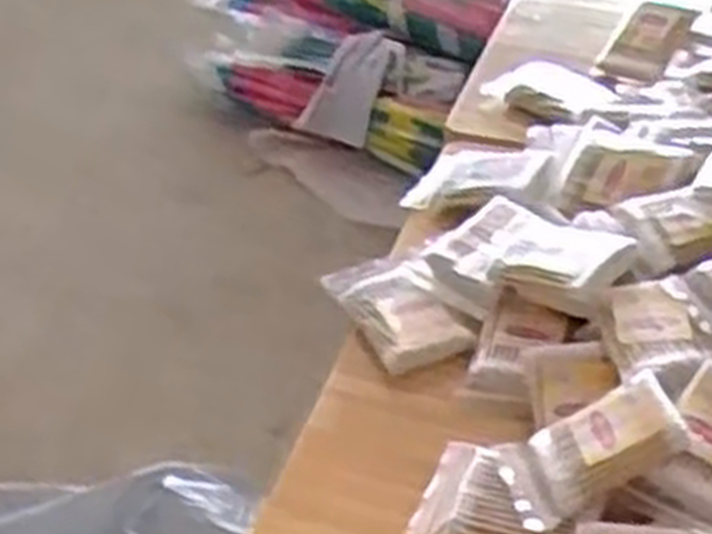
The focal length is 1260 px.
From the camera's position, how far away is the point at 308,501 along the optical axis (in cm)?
62.3

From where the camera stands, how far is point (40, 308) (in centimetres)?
154.3

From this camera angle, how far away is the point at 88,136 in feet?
5.58

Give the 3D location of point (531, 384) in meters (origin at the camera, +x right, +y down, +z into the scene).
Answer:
(0.091, 0.061, 0.650)

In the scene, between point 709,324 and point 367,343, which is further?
point 367,343

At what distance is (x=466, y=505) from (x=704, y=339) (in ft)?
0.49

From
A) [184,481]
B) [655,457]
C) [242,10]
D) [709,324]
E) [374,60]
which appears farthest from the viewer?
[242,10]

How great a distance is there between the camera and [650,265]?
691 mm

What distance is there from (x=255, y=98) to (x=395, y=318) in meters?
1.09

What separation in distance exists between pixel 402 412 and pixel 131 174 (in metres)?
1.08

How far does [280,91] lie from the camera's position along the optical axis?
1741 mm

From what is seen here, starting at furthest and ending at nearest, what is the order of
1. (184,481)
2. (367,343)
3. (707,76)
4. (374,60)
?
(374,60) → (184,481) → (707,76) → (367,343)

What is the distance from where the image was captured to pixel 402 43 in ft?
5.56

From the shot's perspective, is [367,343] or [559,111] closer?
[367,343]

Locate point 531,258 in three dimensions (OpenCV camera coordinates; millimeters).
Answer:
(96, -5, 689)

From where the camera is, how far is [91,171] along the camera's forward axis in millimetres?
1669

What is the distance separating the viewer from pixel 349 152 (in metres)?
1.71

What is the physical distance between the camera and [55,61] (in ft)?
5.74

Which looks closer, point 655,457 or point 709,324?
point 655,457

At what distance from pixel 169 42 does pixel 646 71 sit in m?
1.04

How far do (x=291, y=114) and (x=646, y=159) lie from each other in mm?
1032

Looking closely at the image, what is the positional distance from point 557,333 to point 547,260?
0.04 metres

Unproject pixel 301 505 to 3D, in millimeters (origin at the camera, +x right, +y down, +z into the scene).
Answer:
(-27, 117, 622)
